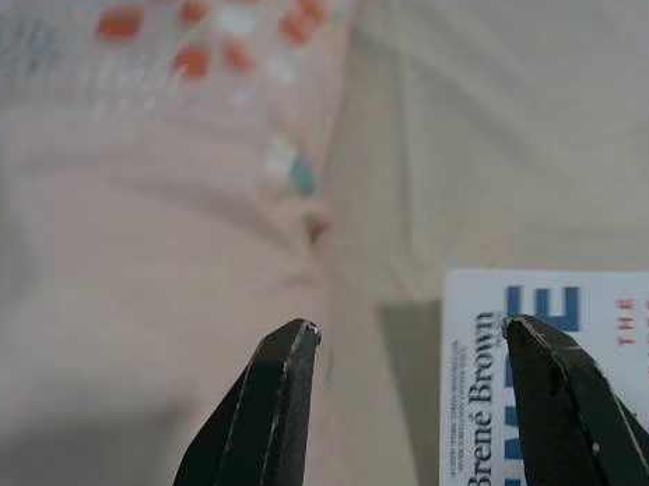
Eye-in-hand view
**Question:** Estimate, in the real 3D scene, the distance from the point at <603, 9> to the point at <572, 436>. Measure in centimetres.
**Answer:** approximately 55.6 centimetres

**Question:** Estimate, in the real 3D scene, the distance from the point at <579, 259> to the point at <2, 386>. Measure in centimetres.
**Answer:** approximately 33.4 centimetres

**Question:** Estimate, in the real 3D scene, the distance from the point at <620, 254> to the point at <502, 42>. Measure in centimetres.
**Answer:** approximately 24.2 centimetres

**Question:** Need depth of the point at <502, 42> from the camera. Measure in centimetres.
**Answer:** approximately 50.9 centimetres

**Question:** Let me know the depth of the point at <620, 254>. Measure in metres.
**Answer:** approximately 0.364 metres

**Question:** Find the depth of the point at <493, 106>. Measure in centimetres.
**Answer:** approximately 46.4 centimetres

